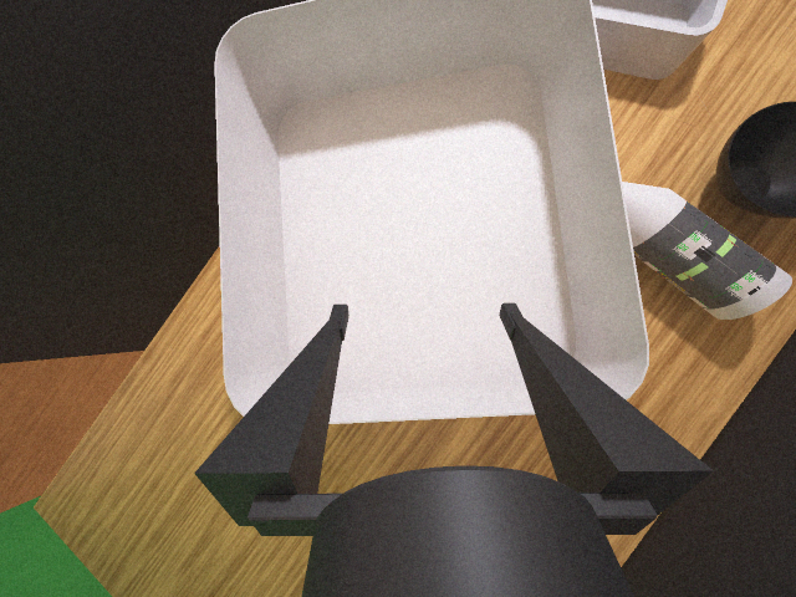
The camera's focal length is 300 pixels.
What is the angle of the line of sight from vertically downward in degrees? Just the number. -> 9
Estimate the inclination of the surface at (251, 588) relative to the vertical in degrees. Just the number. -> 90
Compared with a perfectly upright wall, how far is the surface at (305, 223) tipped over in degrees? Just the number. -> 90
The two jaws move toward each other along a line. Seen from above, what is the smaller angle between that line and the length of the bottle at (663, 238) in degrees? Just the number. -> 44
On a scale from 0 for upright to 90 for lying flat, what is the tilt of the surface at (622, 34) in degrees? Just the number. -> 0
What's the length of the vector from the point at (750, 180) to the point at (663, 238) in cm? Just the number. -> 14.8
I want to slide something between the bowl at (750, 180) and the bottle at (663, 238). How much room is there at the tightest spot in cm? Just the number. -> 2.9
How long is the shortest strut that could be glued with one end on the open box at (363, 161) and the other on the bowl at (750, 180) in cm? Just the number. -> 13.0
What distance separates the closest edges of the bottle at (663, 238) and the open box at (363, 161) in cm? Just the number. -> 1.5
